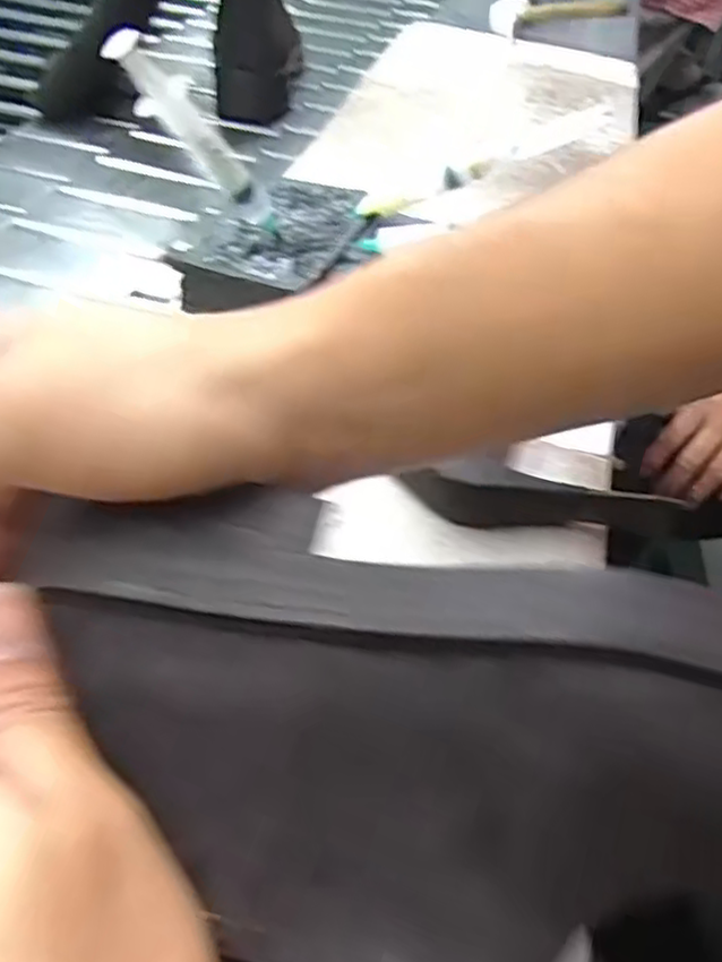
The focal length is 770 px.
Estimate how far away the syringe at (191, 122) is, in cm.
38.2
